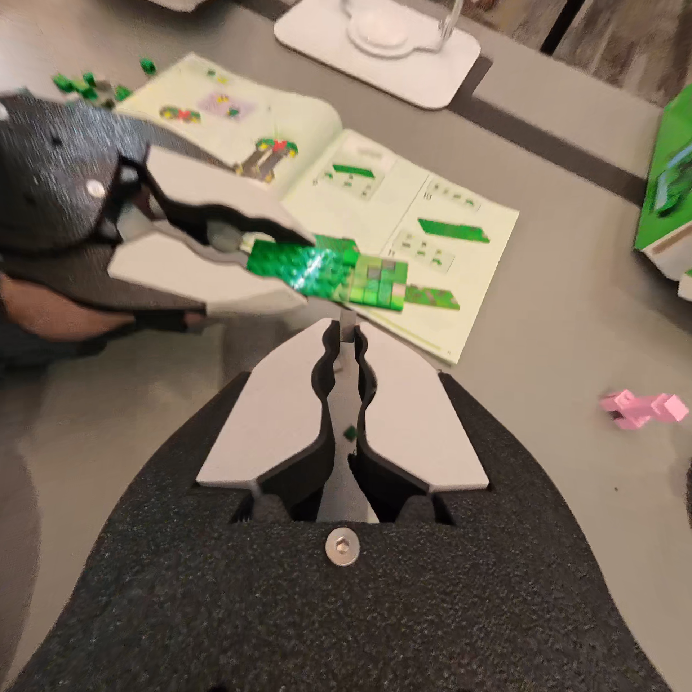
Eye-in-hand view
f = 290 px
1. Which object has the greater depth, point x=281, y=350 or point x=287, y=323?
(1) point x=281, y=350
(2) point x=287, y=323
2
2. Using depth, how far is point x=522, y=435 from point x=542, y=461?
(1) 22 millimetres
(2) 10 millimetres
1
3. How far is point x=311, y=76 from point x=281, y=350?
(1) 375 millimetres
(2) 200 millimetres
(3) 702 millimetres
(4) 107 millimetres
1
4. Which is closest to the camera between point x=542, y=461 and point x=532, y=289?
(1) point x=532, y=289
(2) point x=542, y=461
2
